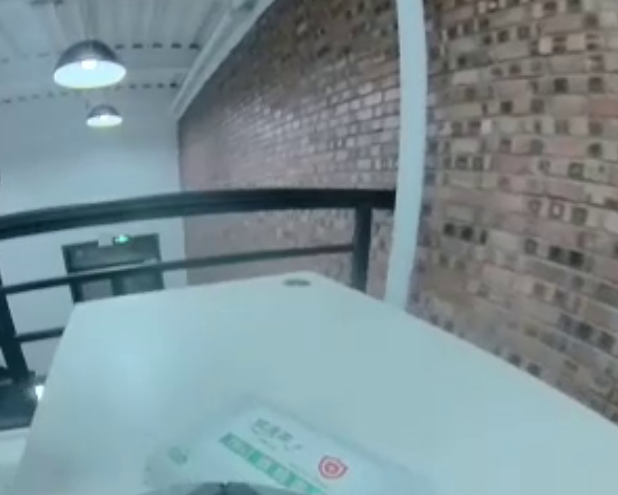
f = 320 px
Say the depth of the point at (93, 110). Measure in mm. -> From where the picture was taken, the point at (93, 110) is about 3545 millimetres away.
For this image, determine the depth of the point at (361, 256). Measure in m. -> The point at (361, 256) has a depth from the camera of 1.38 metres.
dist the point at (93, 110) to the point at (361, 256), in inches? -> The point at (93, 110) and the point at (361, 256) are 163 inches apart.
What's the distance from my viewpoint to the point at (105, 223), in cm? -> The point at (105, 223) is at a depth of 84 centimetres.
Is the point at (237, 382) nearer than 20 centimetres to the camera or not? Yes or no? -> no
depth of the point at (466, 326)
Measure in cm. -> The estimated depth of the point at (466, 326) from the camera is 116 centimetres.
